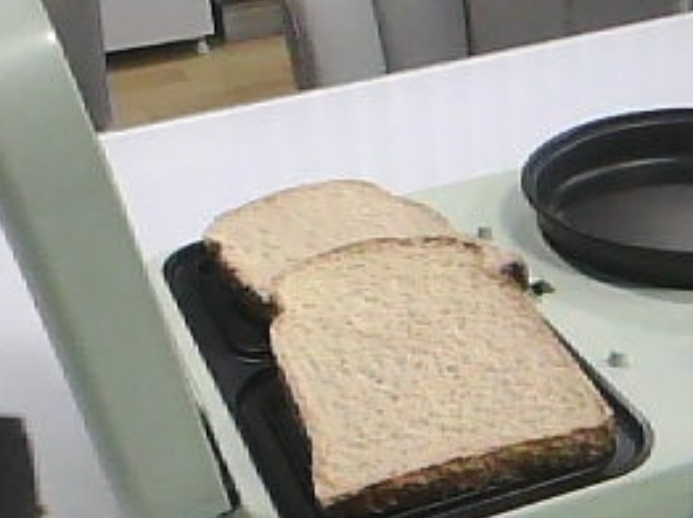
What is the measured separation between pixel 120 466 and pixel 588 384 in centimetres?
17.7

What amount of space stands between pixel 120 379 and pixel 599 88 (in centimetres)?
64.5

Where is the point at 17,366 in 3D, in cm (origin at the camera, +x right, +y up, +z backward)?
(-16.6, -5.4, -66.0)

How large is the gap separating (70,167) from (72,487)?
265 mm

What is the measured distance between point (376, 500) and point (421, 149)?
457mm

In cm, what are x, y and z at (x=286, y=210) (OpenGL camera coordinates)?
(-2.8, 2.3, -61.9)

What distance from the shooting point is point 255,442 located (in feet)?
1.593

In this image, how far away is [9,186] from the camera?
0.331 metres

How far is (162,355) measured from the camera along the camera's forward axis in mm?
359

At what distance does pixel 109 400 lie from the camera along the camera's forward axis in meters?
0.361

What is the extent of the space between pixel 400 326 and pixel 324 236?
104 millimetres

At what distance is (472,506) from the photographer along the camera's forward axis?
17.40 inches

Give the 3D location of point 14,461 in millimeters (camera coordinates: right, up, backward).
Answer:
(-26, -16, -105)

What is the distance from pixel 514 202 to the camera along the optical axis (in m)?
0.641

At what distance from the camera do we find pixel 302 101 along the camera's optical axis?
0.963 meters

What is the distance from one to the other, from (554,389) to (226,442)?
0.122m

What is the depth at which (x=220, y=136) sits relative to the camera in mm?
912

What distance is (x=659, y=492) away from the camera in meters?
0.452
